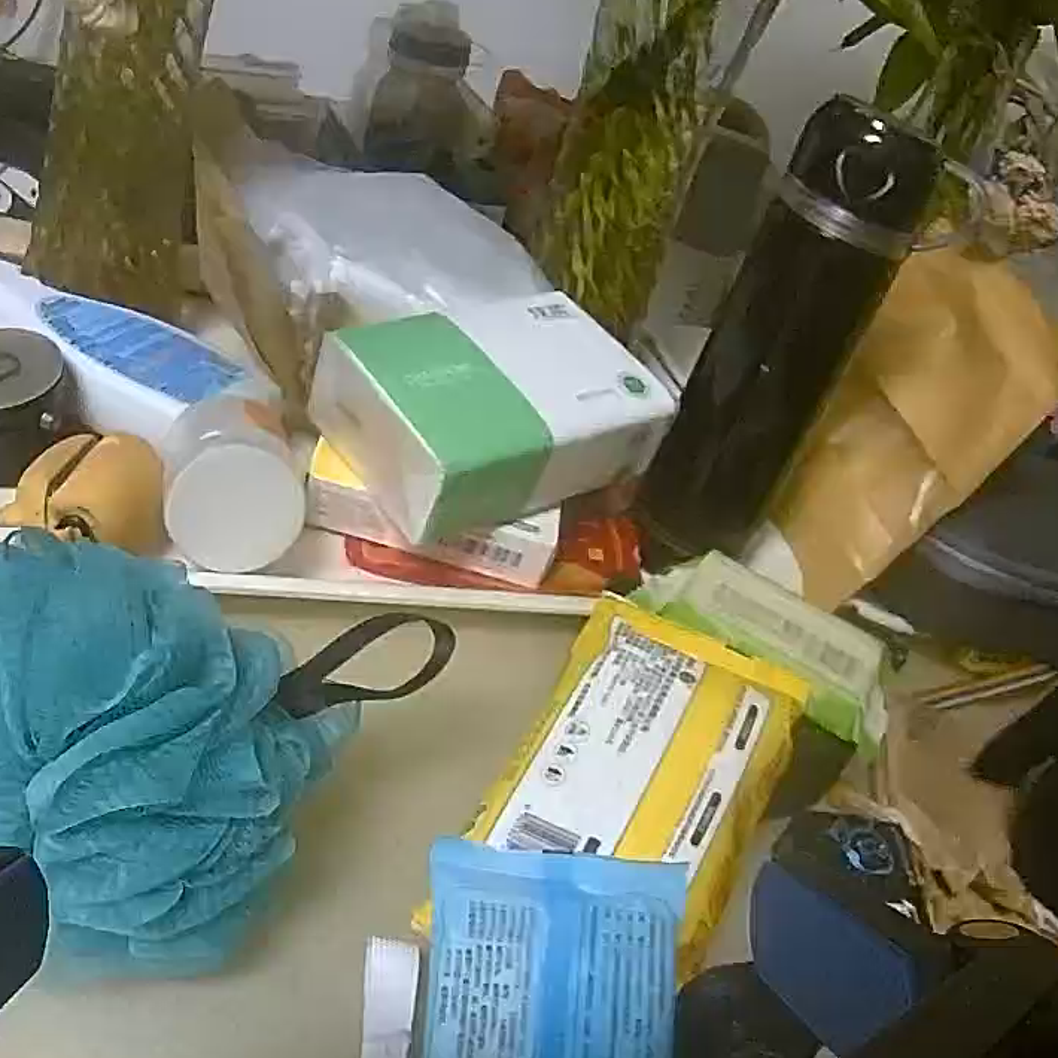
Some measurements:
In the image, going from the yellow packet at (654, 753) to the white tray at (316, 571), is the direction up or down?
Up.

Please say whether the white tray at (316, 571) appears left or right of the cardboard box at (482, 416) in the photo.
Left.

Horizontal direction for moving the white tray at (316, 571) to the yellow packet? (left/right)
Right.

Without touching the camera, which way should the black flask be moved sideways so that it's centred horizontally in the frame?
Left.

